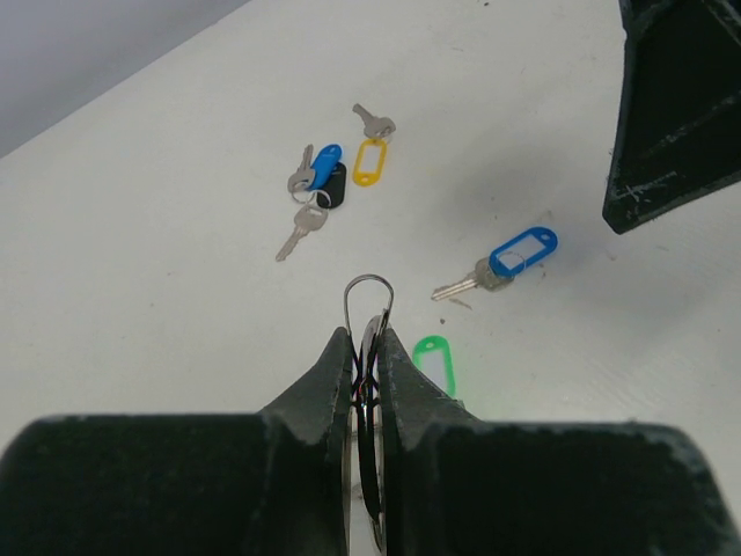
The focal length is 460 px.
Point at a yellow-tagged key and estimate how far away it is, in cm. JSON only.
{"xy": [369, 156], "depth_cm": 36.4}
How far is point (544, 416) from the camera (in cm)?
24.0
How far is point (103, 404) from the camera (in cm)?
29.6
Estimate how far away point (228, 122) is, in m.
0.43
